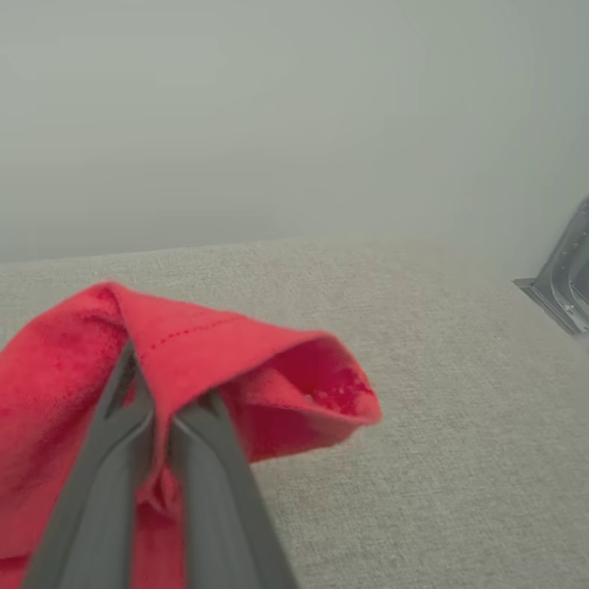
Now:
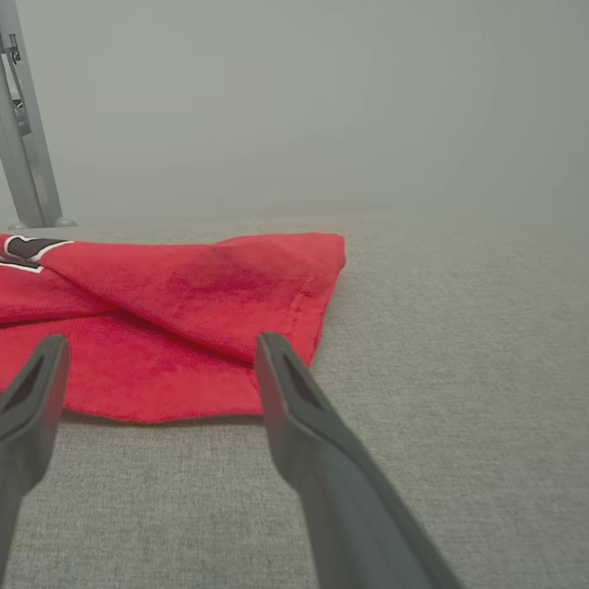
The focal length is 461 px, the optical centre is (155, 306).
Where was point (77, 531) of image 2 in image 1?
out of view
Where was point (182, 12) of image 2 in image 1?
out of view
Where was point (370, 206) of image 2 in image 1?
[271, 199]
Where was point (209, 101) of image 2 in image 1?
[86, 86]
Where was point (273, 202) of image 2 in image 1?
[169, 197]
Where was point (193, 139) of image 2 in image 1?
[72, 130]
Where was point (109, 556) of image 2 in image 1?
out of view
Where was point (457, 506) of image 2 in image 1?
out of view
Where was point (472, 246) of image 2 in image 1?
[365, 308]
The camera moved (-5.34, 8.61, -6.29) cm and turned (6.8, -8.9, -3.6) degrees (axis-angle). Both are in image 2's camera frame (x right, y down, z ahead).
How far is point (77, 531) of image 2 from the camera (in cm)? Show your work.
Match in image 1: out of view, so can't triangulate
Depth by eye ≈ 16.5 cm
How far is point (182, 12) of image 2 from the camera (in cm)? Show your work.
Match in image 1: out of view, so can't triangulate
Depth by eye ≈ 55.8 cm
